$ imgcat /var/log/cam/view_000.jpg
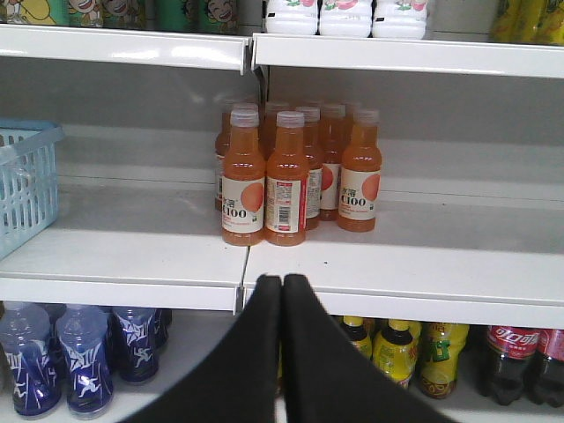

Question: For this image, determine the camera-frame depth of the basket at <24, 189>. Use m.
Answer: roughly 0.601 m

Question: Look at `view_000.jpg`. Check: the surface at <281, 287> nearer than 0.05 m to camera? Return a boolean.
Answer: false

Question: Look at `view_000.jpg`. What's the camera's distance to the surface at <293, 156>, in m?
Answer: roughly 0.619 m

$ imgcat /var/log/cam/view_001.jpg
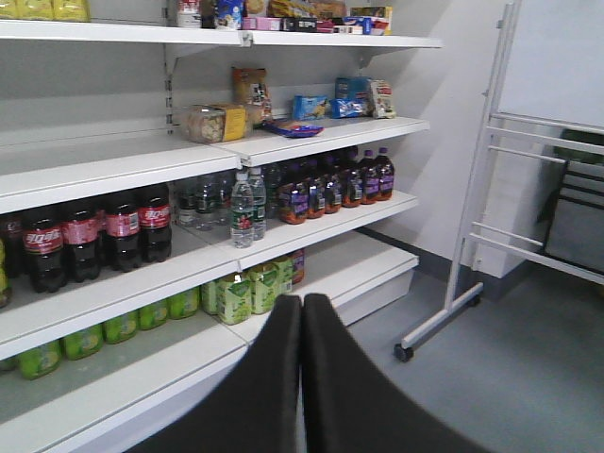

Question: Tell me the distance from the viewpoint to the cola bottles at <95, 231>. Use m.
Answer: roughly 1.115 m

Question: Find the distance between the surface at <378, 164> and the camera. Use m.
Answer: roughly 1.736 m

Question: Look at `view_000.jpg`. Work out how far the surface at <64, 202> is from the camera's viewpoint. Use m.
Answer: roughly 0.779 m

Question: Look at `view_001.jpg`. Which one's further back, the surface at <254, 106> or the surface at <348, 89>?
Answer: the surface at <348, 89>

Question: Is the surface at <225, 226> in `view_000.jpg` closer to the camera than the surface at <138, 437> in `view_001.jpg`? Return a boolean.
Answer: true

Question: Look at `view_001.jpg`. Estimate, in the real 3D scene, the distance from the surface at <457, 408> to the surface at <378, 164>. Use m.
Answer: roughly 0.848 m

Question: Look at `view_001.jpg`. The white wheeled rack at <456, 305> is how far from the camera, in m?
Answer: roughly 1.779 m

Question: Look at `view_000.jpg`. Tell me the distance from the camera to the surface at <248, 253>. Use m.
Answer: roughly 0.632 m

